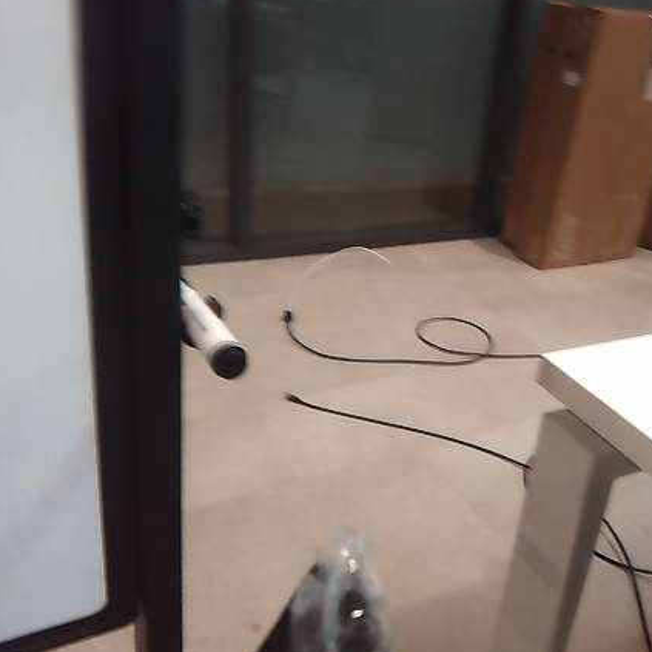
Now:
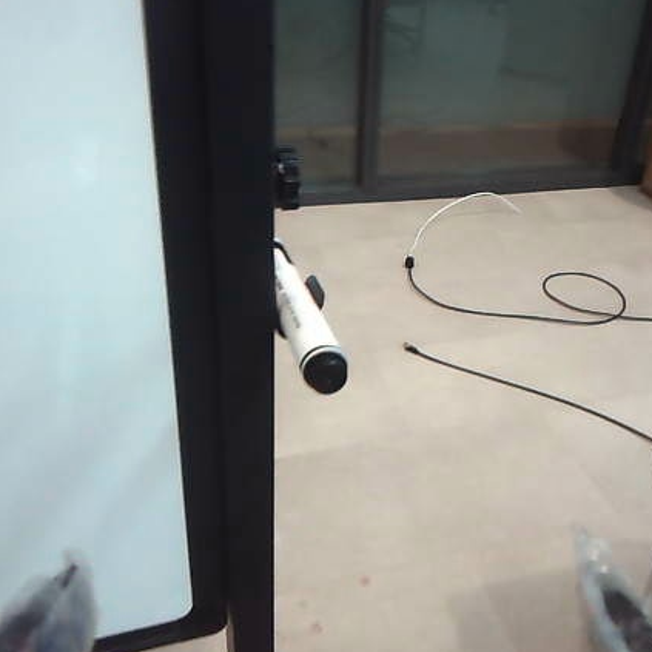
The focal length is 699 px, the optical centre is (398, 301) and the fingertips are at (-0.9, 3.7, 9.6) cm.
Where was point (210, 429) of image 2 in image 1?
[125, 428]
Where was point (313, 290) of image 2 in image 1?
[214, 307]
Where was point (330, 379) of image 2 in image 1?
[233, 366]
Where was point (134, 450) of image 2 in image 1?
[50, 462]
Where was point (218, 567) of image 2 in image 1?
[130, 561]
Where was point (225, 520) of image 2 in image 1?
[139, 511]
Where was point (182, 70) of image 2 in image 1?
[110, 127]
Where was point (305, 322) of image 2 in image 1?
[210, 327]
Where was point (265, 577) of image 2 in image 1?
[174, 583]
